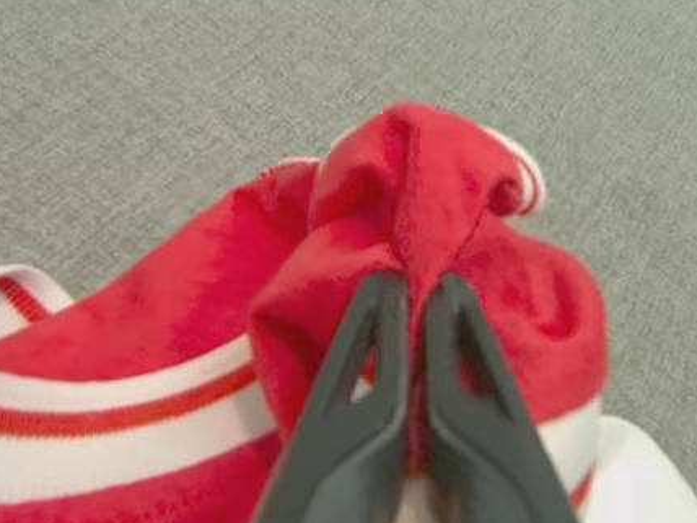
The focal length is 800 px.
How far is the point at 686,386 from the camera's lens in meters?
0.191

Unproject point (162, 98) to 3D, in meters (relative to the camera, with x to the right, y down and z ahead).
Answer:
(-0.043, -0.038, 0.186)

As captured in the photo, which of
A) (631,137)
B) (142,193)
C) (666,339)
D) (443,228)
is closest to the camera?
(443,228)

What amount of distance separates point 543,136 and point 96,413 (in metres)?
0.151

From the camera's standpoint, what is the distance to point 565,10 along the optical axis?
270mm

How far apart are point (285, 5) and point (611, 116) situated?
0.341ft

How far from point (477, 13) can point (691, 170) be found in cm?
8.3

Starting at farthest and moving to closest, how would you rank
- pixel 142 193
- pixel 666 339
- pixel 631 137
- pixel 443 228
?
pixel 631 137 > pixel 666 339 > pixel 142 193 > pixel 443 228

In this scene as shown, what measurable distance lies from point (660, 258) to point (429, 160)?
129 mm

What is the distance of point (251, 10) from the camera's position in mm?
215

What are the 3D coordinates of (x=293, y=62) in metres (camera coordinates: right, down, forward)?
(-0.014, -0.052, 0.208)

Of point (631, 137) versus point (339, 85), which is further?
point (631, 137)

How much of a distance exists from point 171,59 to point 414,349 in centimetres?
12.8

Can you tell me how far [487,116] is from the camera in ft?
0.726

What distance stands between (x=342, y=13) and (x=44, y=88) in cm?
8.9

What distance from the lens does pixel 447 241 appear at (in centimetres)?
10.3

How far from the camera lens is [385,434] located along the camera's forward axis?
0.077 m

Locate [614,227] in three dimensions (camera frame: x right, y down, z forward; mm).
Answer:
(72, -9, 213)

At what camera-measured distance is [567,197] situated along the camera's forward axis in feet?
0.699

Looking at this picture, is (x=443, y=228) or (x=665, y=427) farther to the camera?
(x=665, y=427)

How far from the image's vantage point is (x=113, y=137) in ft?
0.573

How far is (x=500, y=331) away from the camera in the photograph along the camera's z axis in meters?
0.101

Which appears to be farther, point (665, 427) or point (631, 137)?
point (631, 137)
